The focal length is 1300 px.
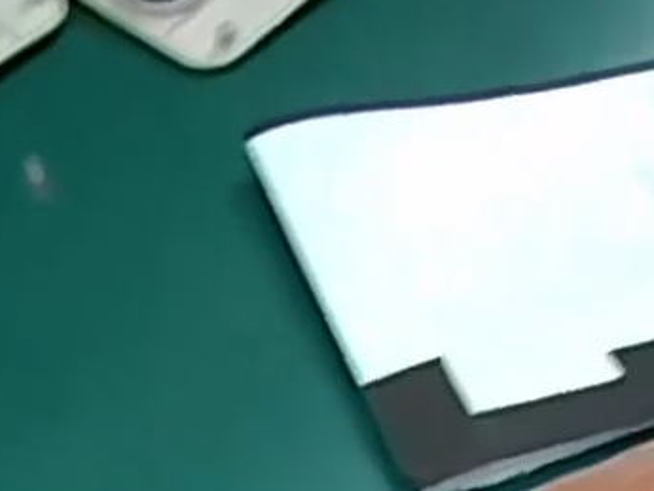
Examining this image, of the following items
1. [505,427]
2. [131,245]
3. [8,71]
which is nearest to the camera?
[505,427]

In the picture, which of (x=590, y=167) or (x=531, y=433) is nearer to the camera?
(x=531, y=433)

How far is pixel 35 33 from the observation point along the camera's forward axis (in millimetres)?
469

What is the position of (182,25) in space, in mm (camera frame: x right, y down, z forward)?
(-52, -79, 464)

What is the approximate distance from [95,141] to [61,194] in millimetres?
25

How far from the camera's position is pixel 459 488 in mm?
350

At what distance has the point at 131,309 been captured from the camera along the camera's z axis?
388 mm

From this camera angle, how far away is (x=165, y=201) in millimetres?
412

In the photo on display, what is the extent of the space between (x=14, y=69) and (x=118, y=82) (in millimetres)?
39

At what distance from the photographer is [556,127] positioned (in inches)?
18.58

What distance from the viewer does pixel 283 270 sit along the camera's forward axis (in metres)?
0.390

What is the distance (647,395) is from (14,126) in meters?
0.224

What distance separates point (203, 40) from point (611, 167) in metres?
0.160

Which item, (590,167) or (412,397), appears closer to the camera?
(412,397)

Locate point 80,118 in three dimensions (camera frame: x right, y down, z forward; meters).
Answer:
(-0.085, -0.044, 0.443)

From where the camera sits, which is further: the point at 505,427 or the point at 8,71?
the point at 8,71

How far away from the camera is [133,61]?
0.472 m

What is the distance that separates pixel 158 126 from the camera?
43.9cm

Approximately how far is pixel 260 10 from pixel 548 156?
0.393 ft

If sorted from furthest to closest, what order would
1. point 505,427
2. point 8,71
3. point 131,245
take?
1. point 8,71
2. point 131,245
3. point 505,427

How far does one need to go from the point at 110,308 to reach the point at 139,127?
7.6cm

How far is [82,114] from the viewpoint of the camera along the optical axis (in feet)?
1.456

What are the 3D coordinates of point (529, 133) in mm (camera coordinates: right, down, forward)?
(74, -41, 473)
